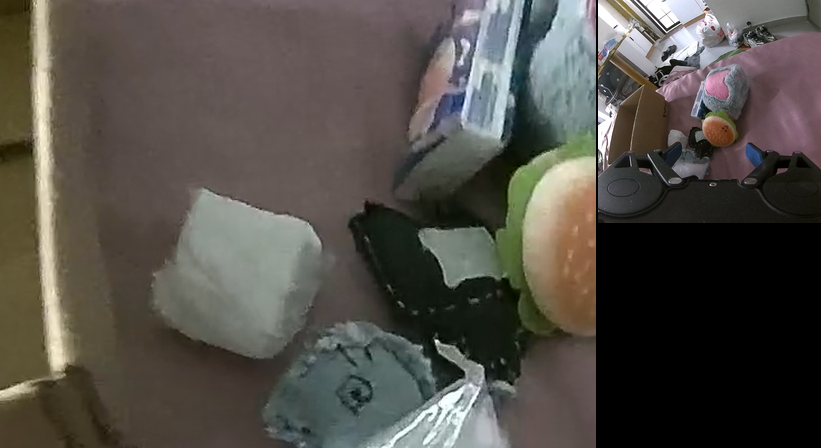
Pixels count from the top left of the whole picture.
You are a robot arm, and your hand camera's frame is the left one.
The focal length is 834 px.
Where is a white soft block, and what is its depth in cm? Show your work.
Pixel: (238, 272)
Opposite edges: (171, 254), (313, 301)
Size in the image = √((313 - 171)² + (301 - 254)²) = 150 px
Physical size ≈ 4.2 cm
Distance from the camera = focal length × physical size / size in the image = 834 × 4.2 / 150 = 23.4 cm
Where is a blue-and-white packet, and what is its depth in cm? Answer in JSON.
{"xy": [472, 76], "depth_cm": 24.1}
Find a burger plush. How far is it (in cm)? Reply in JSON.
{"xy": [595, 255], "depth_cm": 23.7}
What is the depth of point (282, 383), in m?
0.218
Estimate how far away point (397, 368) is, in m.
0.228
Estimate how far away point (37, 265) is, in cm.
23.2
